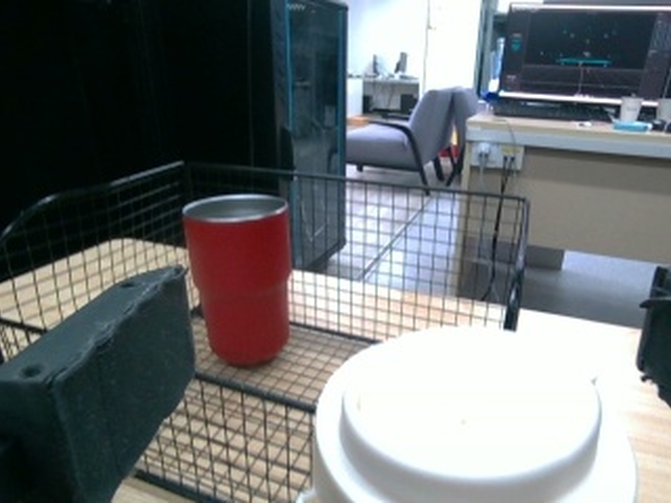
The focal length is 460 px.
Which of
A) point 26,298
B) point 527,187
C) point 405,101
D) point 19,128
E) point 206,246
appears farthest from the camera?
point 405,101

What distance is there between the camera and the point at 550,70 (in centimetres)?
170.4

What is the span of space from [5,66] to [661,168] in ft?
6.04

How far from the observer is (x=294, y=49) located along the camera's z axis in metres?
1.59

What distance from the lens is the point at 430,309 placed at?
0.51 metres

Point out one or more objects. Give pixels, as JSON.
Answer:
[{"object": "wire", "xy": [361, 231]}]

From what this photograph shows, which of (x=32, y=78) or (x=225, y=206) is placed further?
(x=32, y=78)

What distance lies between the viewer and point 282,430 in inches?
13.74

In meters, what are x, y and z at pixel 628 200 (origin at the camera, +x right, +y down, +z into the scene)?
(0.962, -0.169, 1.412)

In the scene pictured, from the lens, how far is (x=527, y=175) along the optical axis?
150.2 cm

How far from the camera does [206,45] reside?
1.39m

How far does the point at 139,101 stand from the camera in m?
1.48

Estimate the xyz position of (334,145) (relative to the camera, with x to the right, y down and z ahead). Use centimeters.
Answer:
(0.0, -47.0, 203.2)

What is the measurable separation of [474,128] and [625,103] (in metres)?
0.60

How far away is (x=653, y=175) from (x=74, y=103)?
1.75m

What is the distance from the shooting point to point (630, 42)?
5.184 ft

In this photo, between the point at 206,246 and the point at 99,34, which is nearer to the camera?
the point at 206,246

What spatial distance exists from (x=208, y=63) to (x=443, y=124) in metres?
2.45
